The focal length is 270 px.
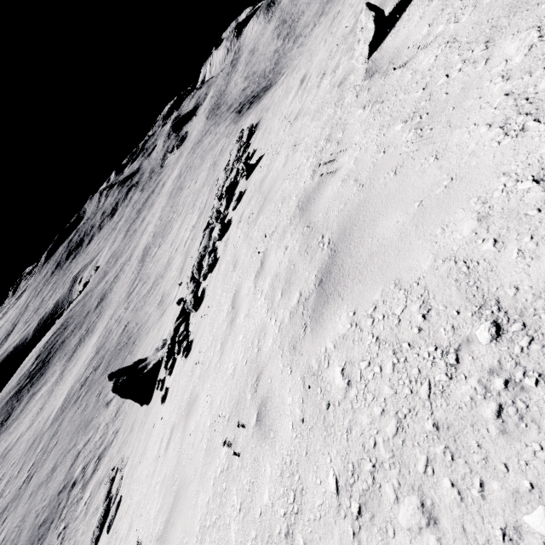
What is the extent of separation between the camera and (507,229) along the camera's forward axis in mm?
1316

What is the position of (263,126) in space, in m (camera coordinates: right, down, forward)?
(-0.48, -7.79, 14.53)

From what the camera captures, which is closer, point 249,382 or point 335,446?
point 335,446

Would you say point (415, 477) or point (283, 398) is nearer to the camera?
point (415, 477)

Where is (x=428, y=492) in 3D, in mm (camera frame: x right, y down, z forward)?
(634, 893, 1105)

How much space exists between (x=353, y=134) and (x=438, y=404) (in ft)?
10.9

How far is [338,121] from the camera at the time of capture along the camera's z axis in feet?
14.1

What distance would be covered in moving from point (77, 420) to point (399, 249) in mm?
28488

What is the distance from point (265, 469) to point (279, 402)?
499 millimetres

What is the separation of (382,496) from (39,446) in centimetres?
3485

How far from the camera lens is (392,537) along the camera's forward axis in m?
1.15

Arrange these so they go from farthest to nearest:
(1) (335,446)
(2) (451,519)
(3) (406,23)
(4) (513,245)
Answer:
(3) (406,23) → (1) (335,446) → (4) (513,245) → (2) (451,519)

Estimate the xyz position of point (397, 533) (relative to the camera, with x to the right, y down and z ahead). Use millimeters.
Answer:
(521, 1091, 1139)

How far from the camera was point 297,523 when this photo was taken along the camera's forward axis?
1.65 m

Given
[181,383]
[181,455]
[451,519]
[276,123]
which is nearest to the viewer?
[451,519]

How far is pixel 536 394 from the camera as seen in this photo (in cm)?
97

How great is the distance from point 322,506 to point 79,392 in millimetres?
30857

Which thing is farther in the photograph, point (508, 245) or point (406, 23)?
point (406, 23)

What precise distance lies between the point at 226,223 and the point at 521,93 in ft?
29.6

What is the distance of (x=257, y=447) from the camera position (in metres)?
2.41

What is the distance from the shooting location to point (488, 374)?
1115 millimetres

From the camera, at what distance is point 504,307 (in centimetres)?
117

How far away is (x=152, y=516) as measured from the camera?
189 inches
